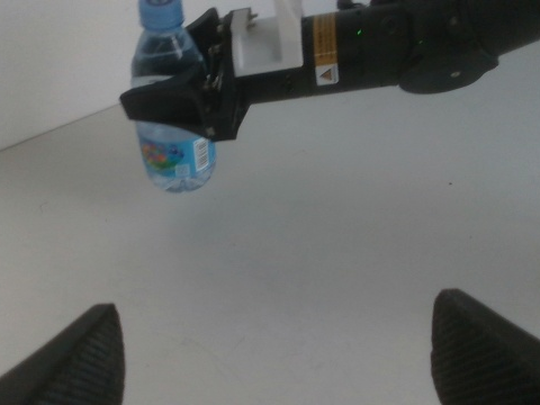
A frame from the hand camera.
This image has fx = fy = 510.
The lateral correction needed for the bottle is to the left.
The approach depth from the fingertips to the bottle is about 28.1 centimetres.
